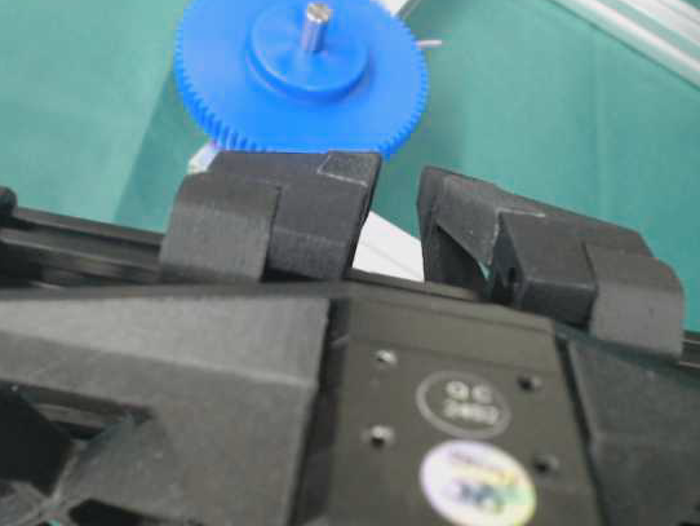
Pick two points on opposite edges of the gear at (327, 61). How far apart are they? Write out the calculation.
Physical size ≈ 11.9 cm
Opposite edges: (174, 55), (424, 65)
Size in the image = √((424 − 174)² + (65 − 55)²) = 250 px
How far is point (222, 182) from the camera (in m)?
0.130
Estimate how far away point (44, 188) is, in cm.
37.5
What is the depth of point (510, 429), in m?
0.089
